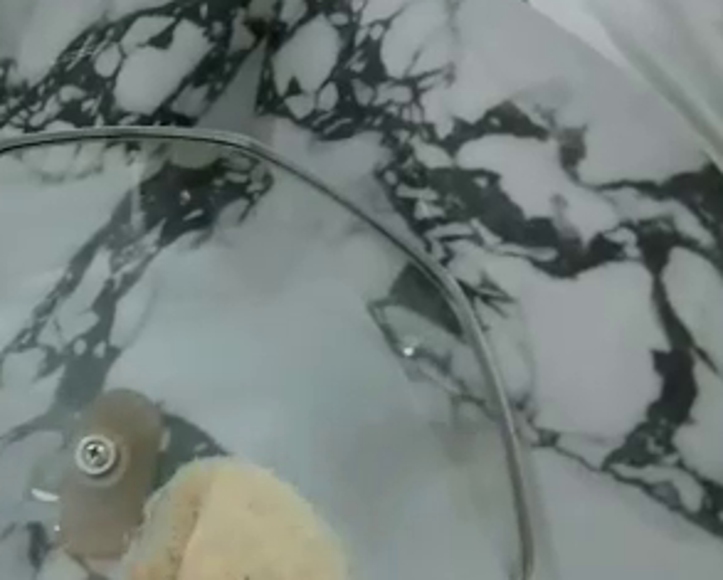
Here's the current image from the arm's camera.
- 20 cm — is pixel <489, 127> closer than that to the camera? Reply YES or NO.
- YES.
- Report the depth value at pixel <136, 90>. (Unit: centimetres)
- 20.5 cm.
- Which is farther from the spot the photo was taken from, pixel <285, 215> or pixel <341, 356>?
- Pixel <285, 215>.
